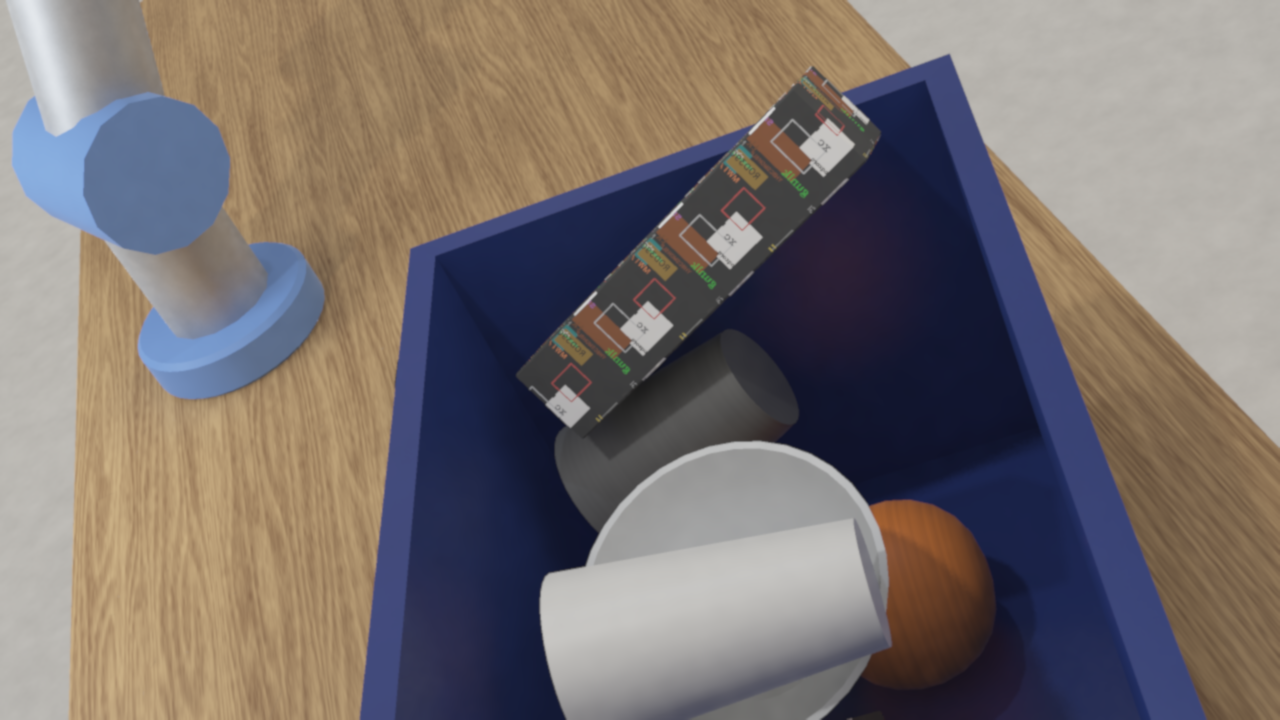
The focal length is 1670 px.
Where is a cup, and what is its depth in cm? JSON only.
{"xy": [676, 421], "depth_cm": 74.0}
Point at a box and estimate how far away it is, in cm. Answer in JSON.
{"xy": [702, 251], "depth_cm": 69.0}
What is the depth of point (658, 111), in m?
1.224
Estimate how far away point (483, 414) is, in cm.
75.6
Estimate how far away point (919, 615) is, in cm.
70.3
